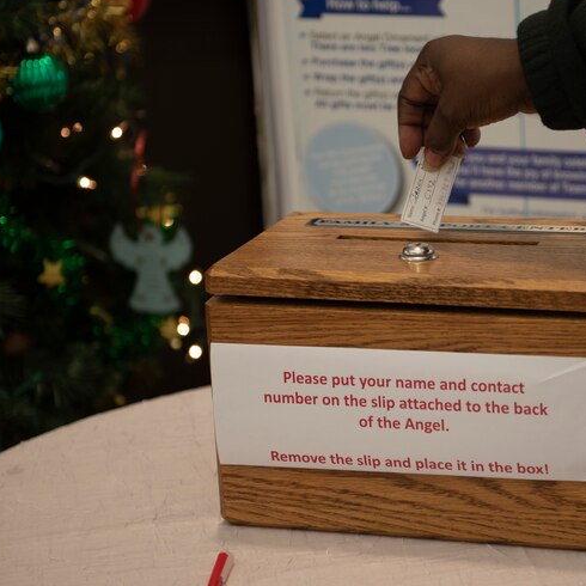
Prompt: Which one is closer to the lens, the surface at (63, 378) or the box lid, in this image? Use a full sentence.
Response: Measured from the camera, the closer of the surface at (63, 378) and the box lid is the box lid.

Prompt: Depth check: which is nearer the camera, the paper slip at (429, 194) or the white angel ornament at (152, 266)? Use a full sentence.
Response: Depth-wise, of the paper slip at (429, 194) and the white angel ornament at (152, 266), the nearer is the paper slip.

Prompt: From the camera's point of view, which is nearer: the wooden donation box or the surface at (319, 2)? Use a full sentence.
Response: Between the wooden donation box and the surface at (319, 2), the one that comes first in depth is the wooden donation box.

